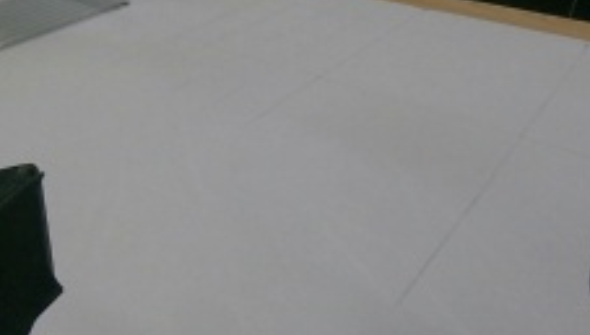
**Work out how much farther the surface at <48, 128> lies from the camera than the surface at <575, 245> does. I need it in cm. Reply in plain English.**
Relative to the surface at <575, 245>, the surface at <48, 128> is further back by 6.9 cm.

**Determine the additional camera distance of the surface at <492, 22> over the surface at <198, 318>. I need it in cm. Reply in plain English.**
The extra depth of the surface at <492, 22> over the surface at <198, 318> is 23.3 cm.

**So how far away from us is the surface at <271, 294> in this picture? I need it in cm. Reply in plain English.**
The surface at <271, 294> has a depth from the camera of 19.8 cm.

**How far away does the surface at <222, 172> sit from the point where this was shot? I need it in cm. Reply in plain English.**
From where the picture was taken, the surface at <222, 172> is about 25.8 cm away.

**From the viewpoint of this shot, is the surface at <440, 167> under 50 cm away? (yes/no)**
yes

